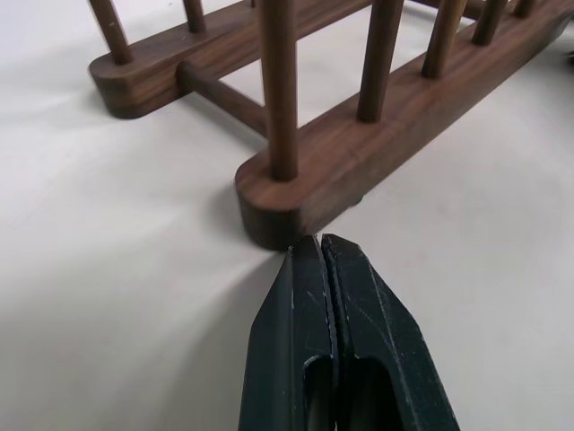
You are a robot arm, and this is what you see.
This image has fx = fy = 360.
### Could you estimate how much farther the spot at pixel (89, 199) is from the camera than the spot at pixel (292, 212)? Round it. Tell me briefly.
3 centimetres.

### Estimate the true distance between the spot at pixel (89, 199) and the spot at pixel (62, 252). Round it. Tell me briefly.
I'd say 2 centimetres.

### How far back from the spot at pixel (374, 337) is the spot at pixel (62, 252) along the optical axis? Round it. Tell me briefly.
That's about 5 centimetres.

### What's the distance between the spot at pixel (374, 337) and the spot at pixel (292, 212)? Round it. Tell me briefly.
The distance is about 4 centimetres.

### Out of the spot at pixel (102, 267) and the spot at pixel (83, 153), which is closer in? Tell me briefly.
The spot at pixel (102, 267) sits closer.

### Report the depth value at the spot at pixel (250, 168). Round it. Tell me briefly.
Close to 10 centimetres.

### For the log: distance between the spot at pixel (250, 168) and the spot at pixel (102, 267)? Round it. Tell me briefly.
Around 5 centimetres.

